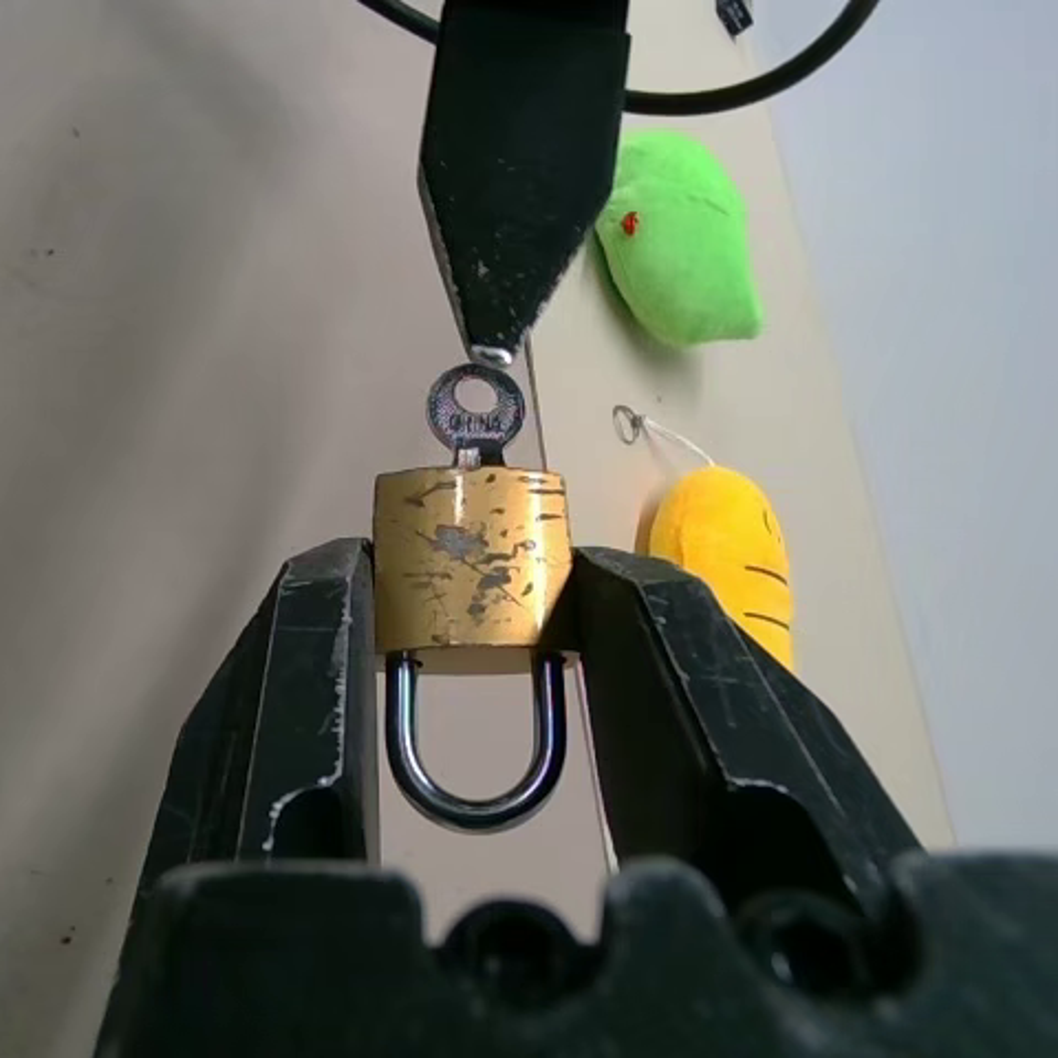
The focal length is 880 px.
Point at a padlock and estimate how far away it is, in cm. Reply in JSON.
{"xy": [474, 530], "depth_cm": 10.2}
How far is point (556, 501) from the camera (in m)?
0.108
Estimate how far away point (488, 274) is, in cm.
11.9
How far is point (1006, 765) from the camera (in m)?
0.484
